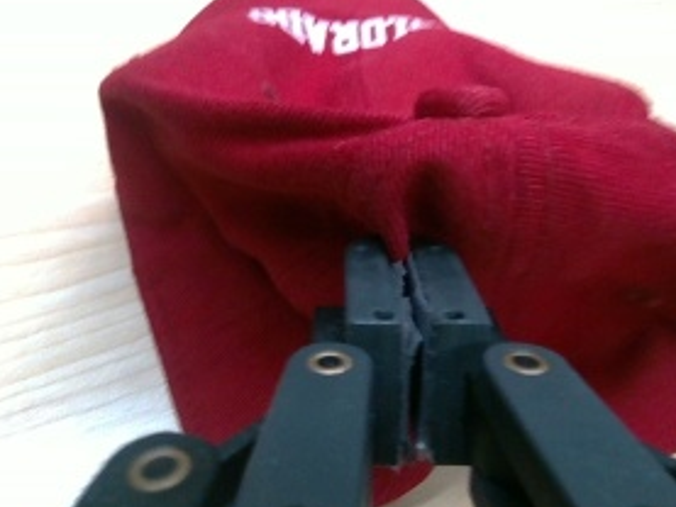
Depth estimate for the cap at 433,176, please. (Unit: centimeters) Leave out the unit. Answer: 9.9
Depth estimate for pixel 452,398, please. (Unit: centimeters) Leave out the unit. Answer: 8.0
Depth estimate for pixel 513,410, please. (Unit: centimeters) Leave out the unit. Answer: 6.2
